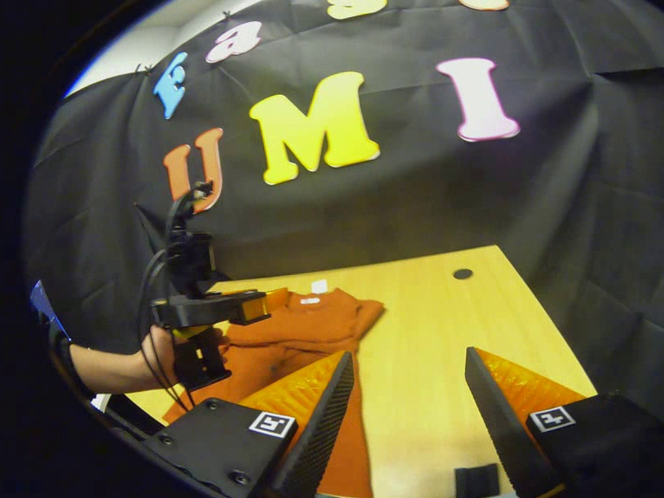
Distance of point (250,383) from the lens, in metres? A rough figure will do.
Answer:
0.46
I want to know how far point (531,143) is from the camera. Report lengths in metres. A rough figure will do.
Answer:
0.51
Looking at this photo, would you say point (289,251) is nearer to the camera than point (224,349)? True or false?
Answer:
false
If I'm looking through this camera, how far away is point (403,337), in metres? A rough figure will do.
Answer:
0.48
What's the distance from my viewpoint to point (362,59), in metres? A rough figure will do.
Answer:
0.56
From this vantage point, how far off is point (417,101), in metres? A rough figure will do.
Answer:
0.56
